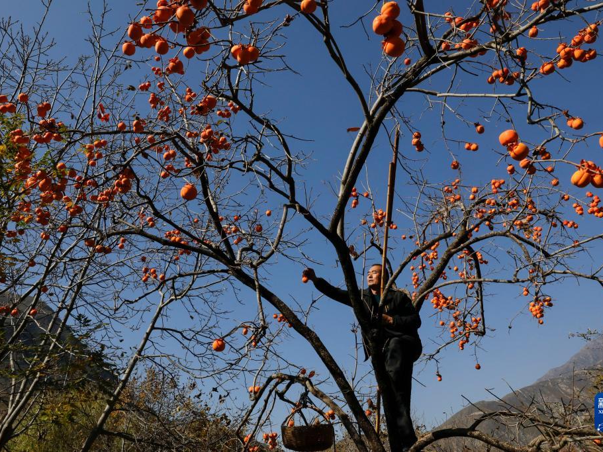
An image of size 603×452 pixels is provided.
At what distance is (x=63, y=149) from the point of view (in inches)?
165

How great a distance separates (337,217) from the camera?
372 centimetres

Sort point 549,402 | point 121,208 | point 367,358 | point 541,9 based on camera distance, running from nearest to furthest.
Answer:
point 541,9
point 549,402
point 367,358
point 121,208

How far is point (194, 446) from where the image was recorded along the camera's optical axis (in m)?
4.94

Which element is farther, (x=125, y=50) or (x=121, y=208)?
(x=121, y=208)

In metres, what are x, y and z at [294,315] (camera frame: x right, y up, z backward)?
(-0.07, -0.94, -4.52)

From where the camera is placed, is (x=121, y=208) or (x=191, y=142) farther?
(x=121, y=208)

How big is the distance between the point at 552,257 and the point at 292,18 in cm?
305

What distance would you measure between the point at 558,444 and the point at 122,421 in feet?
46.3

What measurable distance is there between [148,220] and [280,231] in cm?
309

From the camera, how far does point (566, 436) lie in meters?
2.79

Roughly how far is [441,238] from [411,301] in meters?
1.75

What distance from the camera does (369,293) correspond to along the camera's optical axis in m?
4.48

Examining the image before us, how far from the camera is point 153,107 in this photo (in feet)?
17.1

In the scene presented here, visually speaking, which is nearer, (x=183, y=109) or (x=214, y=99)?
(x=214, y=99)

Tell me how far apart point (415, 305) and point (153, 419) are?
4819 mm

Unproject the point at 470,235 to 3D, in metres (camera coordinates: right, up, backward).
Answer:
(2.40, -0.13, -6.00)

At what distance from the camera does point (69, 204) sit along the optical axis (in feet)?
18.1

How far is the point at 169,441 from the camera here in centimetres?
524

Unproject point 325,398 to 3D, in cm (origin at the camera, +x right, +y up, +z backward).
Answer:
(24, -174, -433)

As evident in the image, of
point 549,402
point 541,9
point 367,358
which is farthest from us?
point 367,358

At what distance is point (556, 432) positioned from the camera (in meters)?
3.02

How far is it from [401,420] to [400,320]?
0.87m
